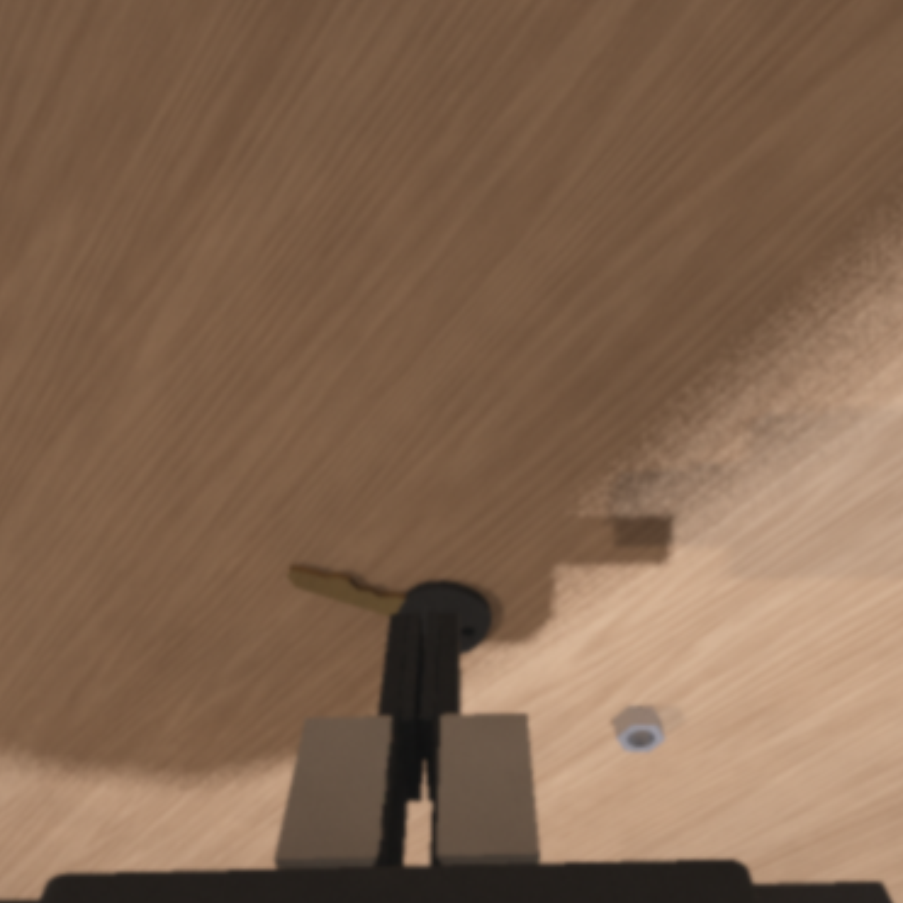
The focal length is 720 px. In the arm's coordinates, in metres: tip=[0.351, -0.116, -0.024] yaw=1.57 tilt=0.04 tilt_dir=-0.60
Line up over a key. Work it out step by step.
Key: pixel (414, 597)
Spot straight below the gripper: (438, 513)
Error right in the image: about -0.007 m
Error up in the image: about -0.025 m
Image right, in the arm's axes = (cos(yaw), sin(yaw)) = (cos(1.57), sin(1.57)) = (0.001, 1.000)
Image up, in the arm's axes = (-sin(yaw), cos(yaw)) = (-1.000, 0.001)
Move = error right * image right + error up * image up = -0.007 * (0.001, 1.000) + (-0.025) * (-1.000, 0.001) = (0.025, -0.007) m
New position = tip + move = (0.351, -0.116) + (0.025, -0.007) = (0.376, -0.123) m
Distance to move = sqrt(0.025^2 + (-0.007)^2) = 0.026 m
Lined up before moving (within 0.02 m)? 0.026 >= 0.02, so no
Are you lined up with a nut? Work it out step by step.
Nut: pixel (643, 733)
Spot straight below the gripper: (438, 513)
Error right in the image: about 0.059 m
Error up in the image: about -0.083 m
Image right, in the arm's axes = (cos(yaw), sin(yaw)) = (cos(1.57), sin(1.57)) = (0.001, 1.000)
Image up, in the arm's axes = (-sin(yaw), cos(yaw)) = (-1.000, 0.001)
Move = error right * image right + error up * image up = 0.059 * (0.001, 1.000) + (-0.083) * (-1.000, 0.001) = (0.083, 0.059) m
New position = tip + move = (0.351, -0.116) + (0.083, 0.059) = (0.434, -0.057) m
Distance to move = sqrt(0.083^2 + 0.059^2) = 0.102 m
Lined up (within 0.02 m)? 0.102 >= 0.02, so no
